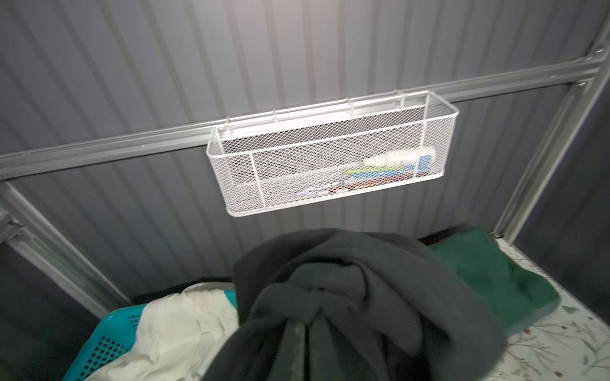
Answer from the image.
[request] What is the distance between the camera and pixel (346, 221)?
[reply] ~59.0 centimetres.
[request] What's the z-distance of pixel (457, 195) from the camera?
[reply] ~60.4 centimetres.
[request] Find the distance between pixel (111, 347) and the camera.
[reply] ~50.1 centimetres.
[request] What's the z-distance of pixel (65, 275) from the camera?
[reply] ~49.3 centimetres.
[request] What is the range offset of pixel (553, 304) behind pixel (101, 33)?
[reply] ~16.2 centimetres.
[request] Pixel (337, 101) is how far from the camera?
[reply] ~40.8 centimetres.
